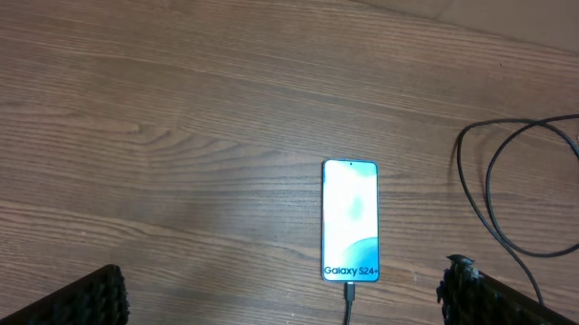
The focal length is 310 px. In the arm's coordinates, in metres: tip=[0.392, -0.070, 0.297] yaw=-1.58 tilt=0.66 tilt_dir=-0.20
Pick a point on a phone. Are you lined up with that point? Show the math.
Phone: at (351, 243)
Going straight down, the gripper lands at: (237, 243)
Offset right in the picture ≈ 0.145 m
Offset up in the picture ≈ 0.000 m
Picture right, in the arm's axes = (cos(yaw), sin(yaw)) = (cos(-1.58), sin(-1.58)) = (-0.009, -1.000)
Picture up, in the arm's axes = (-sin(yaw), cos(yaw)) = (1.000, -0.009)
Move = offset right * picture right + offset up * picture up = 0.145 * (-0.009, -1.000) + 0.000 * (1.000, -0.009) = (-0.001, -0.145) m
Target = tip + move = (0.392, -0.070) + (-0.001, -0.145) = (0.391, -0.215) m
Distance to move = sqrt((-0.001)^2 + (-0.145)^2) = 0.145 m
Lined up (within 0.02 m)? 0.145 >= 0.02, so no
